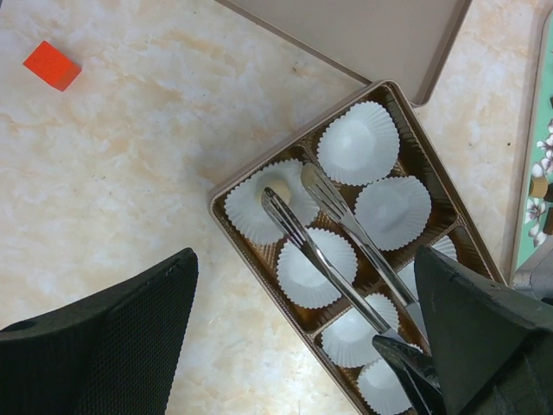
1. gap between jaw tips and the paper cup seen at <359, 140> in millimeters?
The separation between the fingertips and the paper cup seen at <359, 140> measures 253 mm.
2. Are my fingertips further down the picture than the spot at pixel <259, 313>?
No.
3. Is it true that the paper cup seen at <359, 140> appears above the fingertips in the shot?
Yes.
